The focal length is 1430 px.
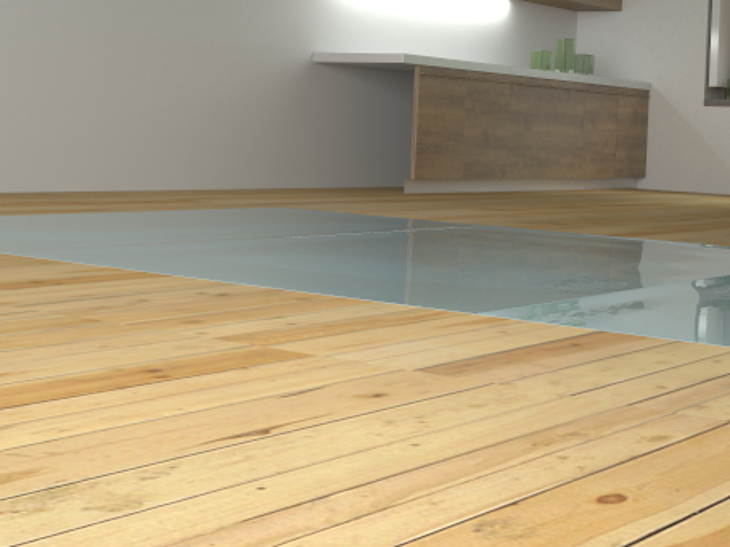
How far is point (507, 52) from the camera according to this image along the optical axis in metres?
10.1

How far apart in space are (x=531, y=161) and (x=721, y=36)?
212cm

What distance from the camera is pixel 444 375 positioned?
220cm

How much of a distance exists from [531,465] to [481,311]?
137 centimetres

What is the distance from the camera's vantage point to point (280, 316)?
9.18 ft

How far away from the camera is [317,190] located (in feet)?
26.8

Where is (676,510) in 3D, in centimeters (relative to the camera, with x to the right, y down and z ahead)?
(31, 24, 146)

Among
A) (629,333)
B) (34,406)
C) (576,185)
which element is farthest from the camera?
(576,185)

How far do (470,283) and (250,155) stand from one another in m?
4.61

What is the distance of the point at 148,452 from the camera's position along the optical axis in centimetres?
163

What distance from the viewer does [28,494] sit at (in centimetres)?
144

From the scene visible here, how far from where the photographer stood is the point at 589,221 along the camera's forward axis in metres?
6.32

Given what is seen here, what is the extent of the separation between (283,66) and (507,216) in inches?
88.5

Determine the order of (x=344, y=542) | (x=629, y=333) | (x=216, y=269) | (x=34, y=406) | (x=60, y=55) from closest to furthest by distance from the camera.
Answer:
1. (x=344, y=542)
2. (x=34, y=406)
3. (x=629, y=333)
4. (x=216, y=269)
5. (x=60, y=55)

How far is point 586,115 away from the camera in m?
9.83

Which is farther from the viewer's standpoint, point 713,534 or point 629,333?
point 629,333

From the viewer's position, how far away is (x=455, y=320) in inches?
111

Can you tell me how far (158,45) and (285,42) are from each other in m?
1.02

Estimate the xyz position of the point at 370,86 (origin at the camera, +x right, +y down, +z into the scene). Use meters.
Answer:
(0.03, -1.17, 8.84)

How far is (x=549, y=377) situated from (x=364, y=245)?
91.9 inches

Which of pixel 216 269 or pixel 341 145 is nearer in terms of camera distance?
pixel 216 269

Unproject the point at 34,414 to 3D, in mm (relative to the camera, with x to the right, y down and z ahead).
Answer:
(-409, 172, 1810)

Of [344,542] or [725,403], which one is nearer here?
[344,542]
